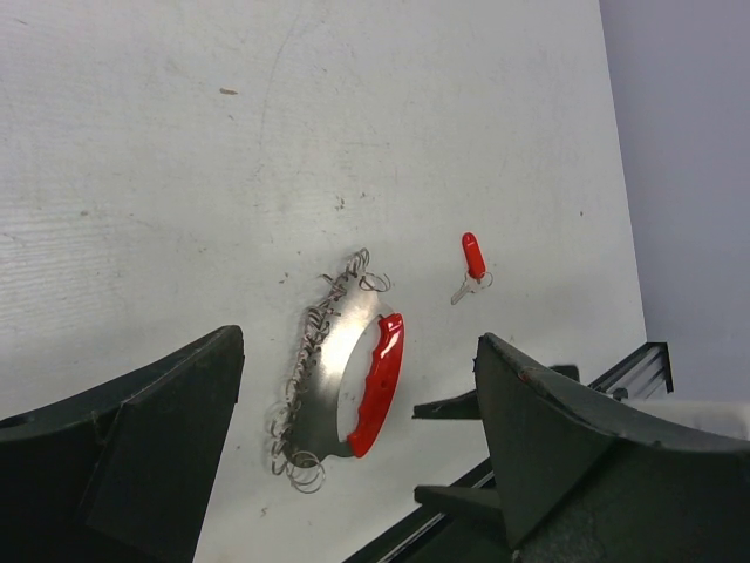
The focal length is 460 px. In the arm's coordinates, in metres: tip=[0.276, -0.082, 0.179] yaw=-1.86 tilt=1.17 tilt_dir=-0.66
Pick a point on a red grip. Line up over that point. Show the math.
Red grip: at (381, 380)
Going straight down, the gripper lands at: (180, 343)
Offset right in the picture ≈ 0.160 m
Offset up in the picture ≈ -0.024 m
Picture right, in the arm's axes = (cos(yaw), sin(yaw)) = (cos(-1.86), sin(-1.86)) = (-0.285, -0.958)
Picture up, in the arm's axes = (-sin(yaw), cos(yaw)) = (0.958, -0.285)
Move = offset right × picture right + offset up × picture up = 0.160 × (-0.285, -0.958) + (-0.024) × (0.958, -0.285) = (-0.069, -0.146) m
Goal = tip + move = (0.276, -0.082) + (-0.069, -0.146) = (0.207, -0.228) m
Distance to move = √((-0.069)² + (-0.146)²) = 0.161 m
Lined up before moving (within 0.02 m)? 0.161 ≥ 0.02, so no
